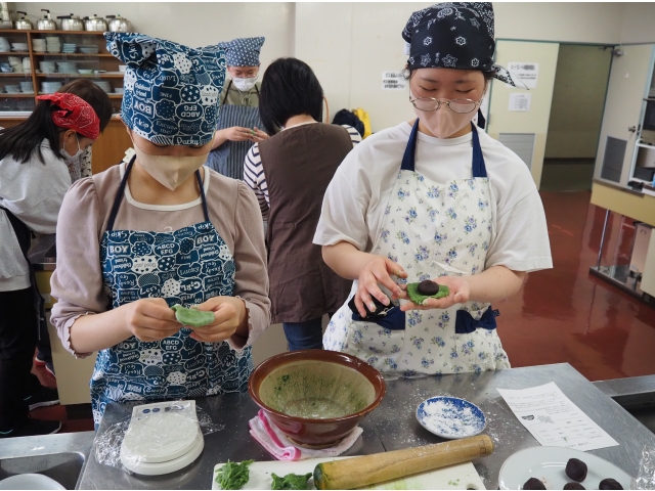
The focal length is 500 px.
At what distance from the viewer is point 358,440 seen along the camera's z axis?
122 centimetres

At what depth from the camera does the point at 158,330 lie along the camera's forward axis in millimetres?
1092

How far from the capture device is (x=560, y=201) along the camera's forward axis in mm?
8211

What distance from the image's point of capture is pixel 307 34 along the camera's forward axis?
255 inches

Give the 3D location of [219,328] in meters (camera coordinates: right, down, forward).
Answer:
(-0.25, 0.19, 1.15)

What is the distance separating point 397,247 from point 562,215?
667 centimetres

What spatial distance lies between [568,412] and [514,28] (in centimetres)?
738

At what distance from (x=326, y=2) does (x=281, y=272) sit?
17.0 feet

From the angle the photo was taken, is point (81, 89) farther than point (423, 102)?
Yes

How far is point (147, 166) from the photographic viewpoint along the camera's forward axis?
1.19 m

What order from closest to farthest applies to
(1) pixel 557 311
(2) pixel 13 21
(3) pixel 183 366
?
(3) pixel 183 366 → (1) pixel 557 311 → (2) pixel 13 21

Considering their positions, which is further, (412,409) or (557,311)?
(557,311)

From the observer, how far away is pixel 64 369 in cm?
259

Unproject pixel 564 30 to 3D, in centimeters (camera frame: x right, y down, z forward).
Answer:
(362, -329, 771)

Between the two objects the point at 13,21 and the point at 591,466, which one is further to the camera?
the point at 13,21

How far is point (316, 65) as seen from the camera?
262 inches

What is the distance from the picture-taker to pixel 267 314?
1.35 meters

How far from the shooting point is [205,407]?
1.34 metres

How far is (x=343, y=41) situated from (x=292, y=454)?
6315 millimetres

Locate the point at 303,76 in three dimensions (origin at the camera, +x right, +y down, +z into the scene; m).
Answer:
(-0.11, -0.75, 2.23)

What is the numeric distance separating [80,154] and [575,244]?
5.47 meters

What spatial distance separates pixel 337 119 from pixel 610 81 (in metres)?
5.07

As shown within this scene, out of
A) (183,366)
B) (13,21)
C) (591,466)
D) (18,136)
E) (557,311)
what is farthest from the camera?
(13,21)
